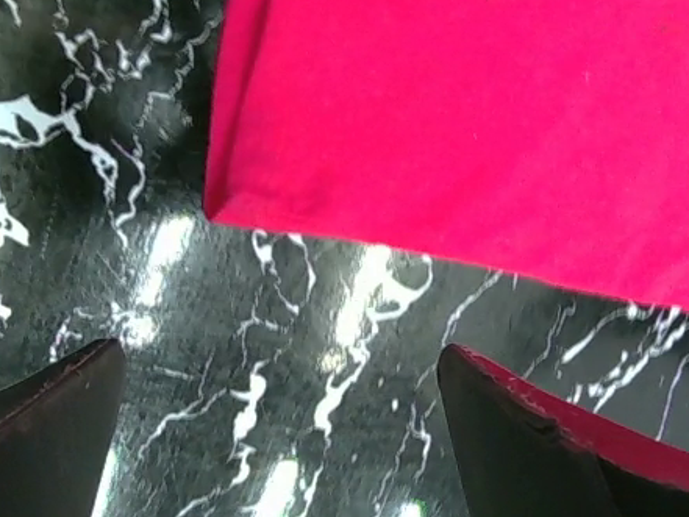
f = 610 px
Weighing the point at column 183, row 58 against the point at column 603, row 39 for camera distance, the nearer is the point at column 183, row 58.
Weighing the point at column 167, row 156 against the point at column 667, row 310 for camera distance, the nearer is the point at column 167, row 156.
Weighing the point at column 219, row 194 against the point at column 22, row 130 for camera distance, the nearer is the point at column 22, row 130.
The distance between the lens and the point at column 578, row 156 is 23.7 centimetres.
The distance from the point at column 578, row 156 to the point at column 603, row 39 is 4.1 centimetres.
Measured in 3D, the distance from the point at column 167, row 156 to the point at column 219, row 194 is 1.9 centimetres.
